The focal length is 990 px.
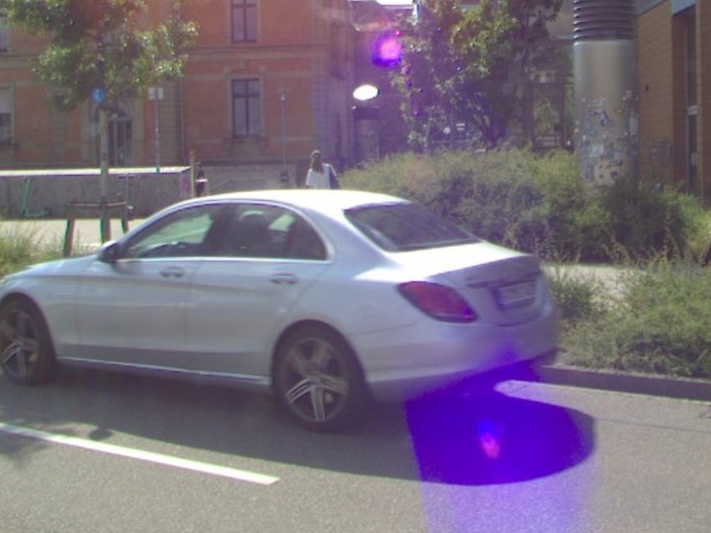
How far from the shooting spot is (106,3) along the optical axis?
11.4 m

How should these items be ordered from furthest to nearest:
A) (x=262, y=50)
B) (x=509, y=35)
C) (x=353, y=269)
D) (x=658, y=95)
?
(x=262, y=50)
(x=509, y=35)
(x=658, y=95)
(x=353, y=269)

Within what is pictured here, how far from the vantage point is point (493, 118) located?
31.2m

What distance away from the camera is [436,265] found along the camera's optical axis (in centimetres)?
584

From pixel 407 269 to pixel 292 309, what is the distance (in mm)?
799

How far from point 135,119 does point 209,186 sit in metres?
13.7

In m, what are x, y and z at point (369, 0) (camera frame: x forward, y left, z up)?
(77.08, -1.13, 20.15)

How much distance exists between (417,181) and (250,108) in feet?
101

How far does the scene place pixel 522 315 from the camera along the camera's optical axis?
5.81 m

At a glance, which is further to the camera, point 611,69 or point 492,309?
point 611,69

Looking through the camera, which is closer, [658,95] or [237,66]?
[658,95]

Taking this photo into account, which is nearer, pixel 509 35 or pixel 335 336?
pixel 335 336

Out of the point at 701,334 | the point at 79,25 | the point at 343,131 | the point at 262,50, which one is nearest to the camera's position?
the point at 701,334

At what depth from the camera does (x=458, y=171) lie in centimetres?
1598

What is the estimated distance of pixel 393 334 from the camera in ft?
19.1

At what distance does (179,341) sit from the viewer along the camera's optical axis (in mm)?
6862

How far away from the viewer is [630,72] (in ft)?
46.0

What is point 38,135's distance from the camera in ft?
159

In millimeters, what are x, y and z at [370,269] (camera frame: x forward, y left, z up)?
(5985, -101, -13)

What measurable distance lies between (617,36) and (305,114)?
32860 mm

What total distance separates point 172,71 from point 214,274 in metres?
5.77

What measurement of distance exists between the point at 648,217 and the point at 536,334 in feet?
27.8

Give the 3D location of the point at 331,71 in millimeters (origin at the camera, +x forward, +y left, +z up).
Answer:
(46986, 1121, 8975)
